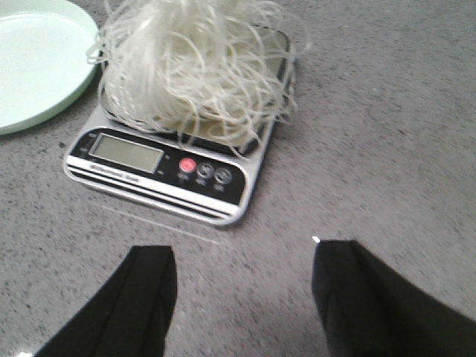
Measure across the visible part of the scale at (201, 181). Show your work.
Real size ≈ 14.9 cm
Edges: (84, 125), (256, 177)
Size in the image = sqrt((256 - 84)^2 + (177 - 125)^2) = 180 px
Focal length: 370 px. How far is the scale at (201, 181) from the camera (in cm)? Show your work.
Depth = focal length * real size / size in the image = 370 * 14.9 / 180 = 30.6 cm
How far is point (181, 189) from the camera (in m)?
0.276
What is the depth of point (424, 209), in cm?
29.4
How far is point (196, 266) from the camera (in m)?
0.267
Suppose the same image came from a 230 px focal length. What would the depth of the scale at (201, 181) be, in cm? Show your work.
Depth = focal length * real size / size in the image = 230 * 14.9 / 180 = 19.0 cm
